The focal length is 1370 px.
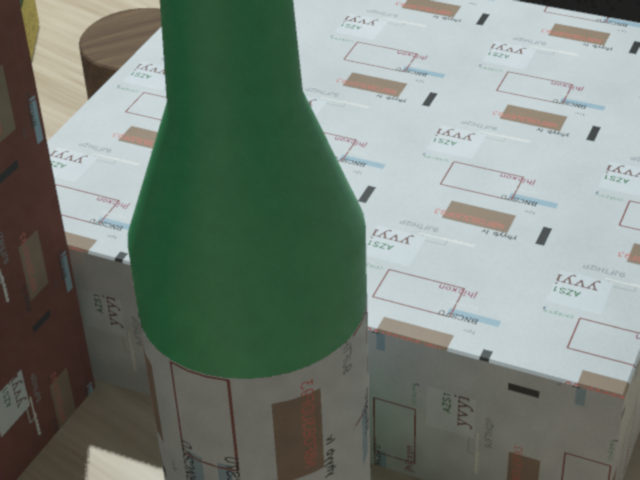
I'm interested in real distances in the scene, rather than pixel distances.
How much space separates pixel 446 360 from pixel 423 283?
0.03 meters

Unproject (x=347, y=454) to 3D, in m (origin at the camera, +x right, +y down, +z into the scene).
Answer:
(0.007, 0.058, 0.371)

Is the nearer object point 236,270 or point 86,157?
point 236,270

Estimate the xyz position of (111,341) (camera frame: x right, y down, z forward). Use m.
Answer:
(-0.073, 0.036, 0.482)

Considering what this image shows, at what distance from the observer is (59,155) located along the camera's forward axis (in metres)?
0.50

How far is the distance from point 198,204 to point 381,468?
178 millimetres

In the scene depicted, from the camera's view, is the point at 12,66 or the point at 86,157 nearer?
the point at 12,66

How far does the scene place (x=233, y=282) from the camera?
31.9cm

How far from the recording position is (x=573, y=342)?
1.365 feet

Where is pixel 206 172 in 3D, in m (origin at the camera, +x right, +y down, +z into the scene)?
(-0.026, -0.015, 0.311)

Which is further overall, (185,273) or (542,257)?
(542,257)

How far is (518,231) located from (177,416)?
15.3 cm

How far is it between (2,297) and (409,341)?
0.13 metres

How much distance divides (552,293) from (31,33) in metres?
0.34

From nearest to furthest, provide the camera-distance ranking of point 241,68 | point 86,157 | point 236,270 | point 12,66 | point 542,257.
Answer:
point 241,68 → point 236,270 → point 12,66 → point 542,257 → point 86,157

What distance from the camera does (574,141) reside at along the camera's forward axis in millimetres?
497

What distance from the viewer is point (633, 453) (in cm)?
46.4

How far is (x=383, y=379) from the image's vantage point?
0.44 m

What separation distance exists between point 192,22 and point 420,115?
0.23 metres

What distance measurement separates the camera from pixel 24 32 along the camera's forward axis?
40.2 cm

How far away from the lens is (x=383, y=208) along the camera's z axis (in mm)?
470

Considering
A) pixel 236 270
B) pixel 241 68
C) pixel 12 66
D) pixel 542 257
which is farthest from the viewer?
pixel 542 257

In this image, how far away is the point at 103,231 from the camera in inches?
18.33
